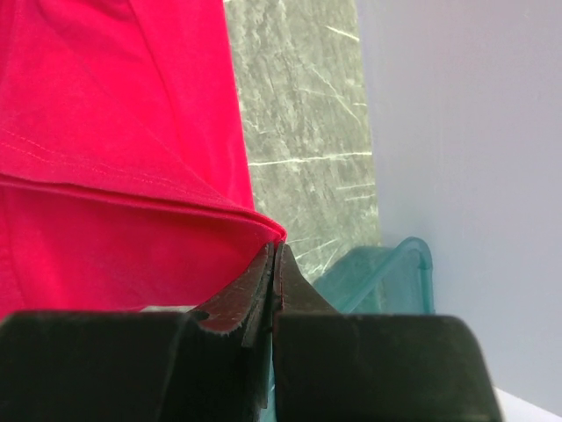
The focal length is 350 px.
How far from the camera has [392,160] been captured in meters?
0.48

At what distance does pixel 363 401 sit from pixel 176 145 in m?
0.27

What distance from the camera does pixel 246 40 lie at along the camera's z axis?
318 mm

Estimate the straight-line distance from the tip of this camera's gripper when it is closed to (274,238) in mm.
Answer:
11

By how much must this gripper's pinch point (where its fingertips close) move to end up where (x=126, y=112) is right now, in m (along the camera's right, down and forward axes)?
(-0.107, -0.085, 0.089)

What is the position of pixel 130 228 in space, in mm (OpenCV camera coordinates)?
(-94, 11, 204)

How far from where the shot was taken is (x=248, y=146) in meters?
0.34

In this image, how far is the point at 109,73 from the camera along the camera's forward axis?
0.23 meters

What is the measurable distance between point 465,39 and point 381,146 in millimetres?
163

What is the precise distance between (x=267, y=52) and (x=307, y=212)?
0.18 metres

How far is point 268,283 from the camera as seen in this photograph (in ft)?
0.34

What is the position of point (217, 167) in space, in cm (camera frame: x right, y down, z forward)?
(-6.2, -3.7, 30.2)

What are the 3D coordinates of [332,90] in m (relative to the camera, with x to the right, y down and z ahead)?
(0.053, -0.143, 0.413)

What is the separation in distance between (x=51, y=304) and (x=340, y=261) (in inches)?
13.59

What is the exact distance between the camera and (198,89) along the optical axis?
28.2 cm

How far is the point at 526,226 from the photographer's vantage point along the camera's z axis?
0.40 m

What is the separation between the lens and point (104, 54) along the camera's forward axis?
0.23 meters

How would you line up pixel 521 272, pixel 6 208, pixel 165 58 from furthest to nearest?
pixel 521 272 → pixel 165 58 → pixel 6 208

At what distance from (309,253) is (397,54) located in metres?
0.27

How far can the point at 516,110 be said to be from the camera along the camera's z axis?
355 mm

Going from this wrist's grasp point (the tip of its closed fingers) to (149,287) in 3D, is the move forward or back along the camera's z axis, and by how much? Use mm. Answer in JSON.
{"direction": "forward", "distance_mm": 64}

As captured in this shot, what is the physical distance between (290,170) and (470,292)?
317 mm

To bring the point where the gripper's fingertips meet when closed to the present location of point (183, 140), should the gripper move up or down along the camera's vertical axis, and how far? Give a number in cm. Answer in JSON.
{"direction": "up", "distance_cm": 7.4}

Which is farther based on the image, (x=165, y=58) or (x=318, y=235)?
(x=318, y=235)

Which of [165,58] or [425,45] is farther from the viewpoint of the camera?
[425,45]

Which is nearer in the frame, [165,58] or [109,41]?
[109,41]

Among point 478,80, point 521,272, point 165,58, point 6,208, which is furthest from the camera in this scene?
point 521,272
